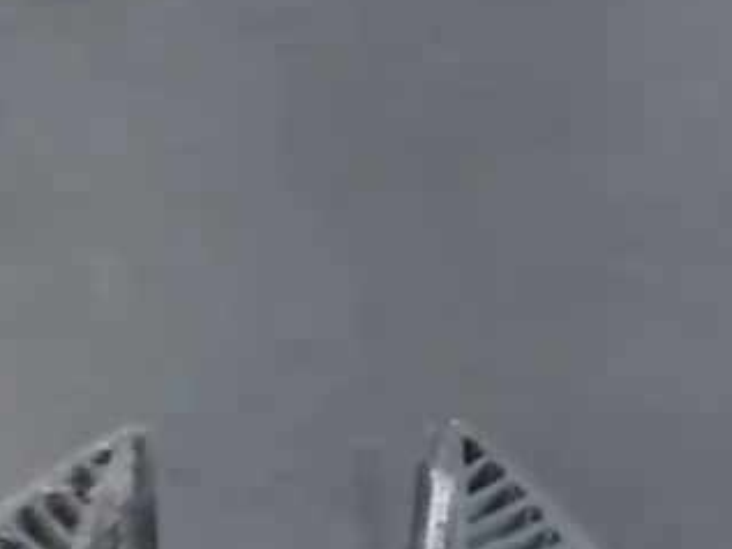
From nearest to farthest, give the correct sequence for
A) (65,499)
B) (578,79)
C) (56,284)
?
(65,499), (56,284), (578,79)

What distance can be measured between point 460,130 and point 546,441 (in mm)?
66

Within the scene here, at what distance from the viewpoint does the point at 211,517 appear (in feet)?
0.667

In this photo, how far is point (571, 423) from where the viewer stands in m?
0.220

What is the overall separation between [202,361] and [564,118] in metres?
0.089

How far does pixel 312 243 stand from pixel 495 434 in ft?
0.176

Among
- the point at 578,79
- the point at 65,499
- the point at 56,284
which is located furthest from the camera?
the point at 578,79

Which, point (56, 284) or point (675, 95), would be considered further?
point (675, 95)

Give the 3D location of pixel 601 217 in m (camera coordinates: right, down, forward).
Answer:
(0.048, -0.011, 0.225)

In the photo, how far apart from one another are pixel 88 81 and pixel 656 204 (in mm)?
119

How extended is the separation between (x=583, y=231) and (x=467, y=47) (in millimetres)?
45

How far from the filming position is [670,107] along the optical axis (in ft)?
0.752

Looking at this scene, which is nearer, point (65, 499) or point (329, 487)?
point (65, 499)

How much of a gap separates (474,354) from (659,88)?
67 mm

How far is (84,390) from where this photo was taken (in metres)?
0.201

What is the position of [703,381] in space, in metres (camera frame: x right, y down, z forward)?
(0.068, 0.022, 0.226)

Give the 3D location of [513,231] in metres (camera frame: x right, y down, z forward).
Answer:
(0.030, -0.009, 0.221)

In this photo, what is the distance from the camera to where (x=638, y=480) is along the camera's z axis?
222mm

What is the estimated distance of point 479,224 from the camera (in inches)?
8.65

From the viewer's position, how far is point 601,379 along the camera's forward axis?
222 millimetres

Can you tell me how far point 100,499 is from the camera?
0.113m

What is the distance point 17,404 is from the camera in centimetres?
19.8

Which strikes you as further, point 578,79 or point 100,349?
point 578,79
